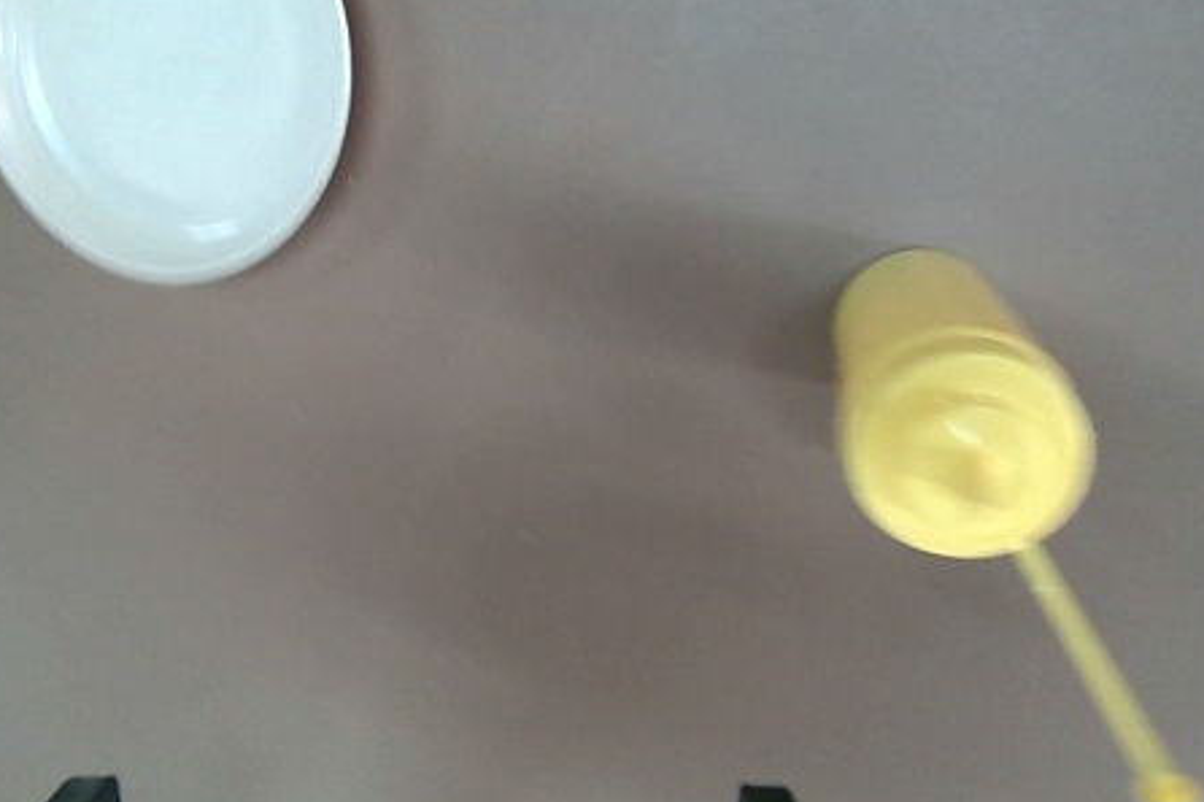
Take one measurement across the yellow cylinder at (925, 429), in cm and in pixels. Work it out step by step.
True size ≈ 6.5 cm
Endpoints: (854, 491), (1032, 337)
Size in pixels = √((1032 − 854)² + (491 − 337)²) = 235 px
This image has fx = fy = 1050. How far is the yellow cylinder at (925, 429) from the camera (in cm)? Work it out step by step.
Depth = focal length × true size / size in pixels = 1050 × 6.5 / 235 = 29.0 cm
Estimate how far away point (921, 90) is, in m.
0.409
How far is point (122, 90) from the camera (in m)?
0.493
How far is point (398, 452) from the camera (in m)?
0.522
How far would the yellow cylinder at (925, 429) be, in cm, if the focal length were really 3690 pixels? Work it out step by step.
Depth = focal length × true size / size in pixels = 3690 × 6.5 / 235 = 102.1 cm
